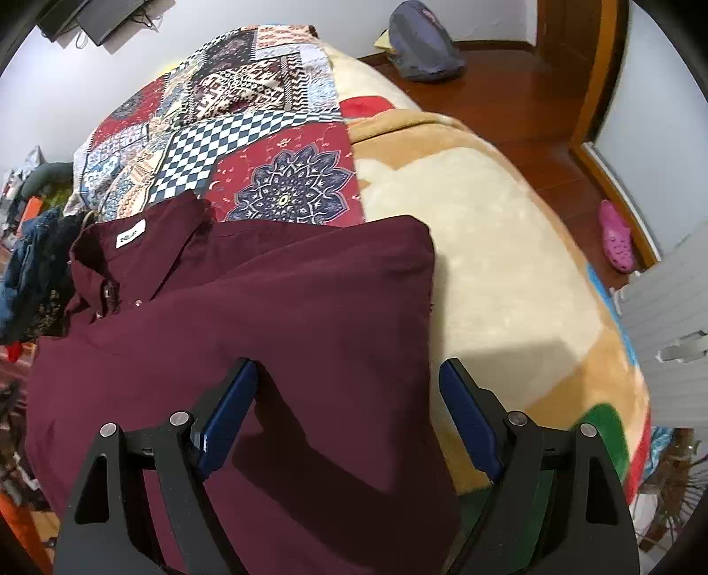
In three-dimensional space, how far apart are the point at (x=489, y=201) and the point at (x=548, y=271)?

Looks like 6.7 centimeters.

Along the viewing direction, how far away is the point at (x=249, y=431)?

It's 10.6 centimeters away.

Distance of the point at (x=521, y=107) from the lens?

Somewhere near 82.6 centimeters.

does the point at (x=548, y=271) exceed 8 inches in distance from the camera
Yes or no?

No

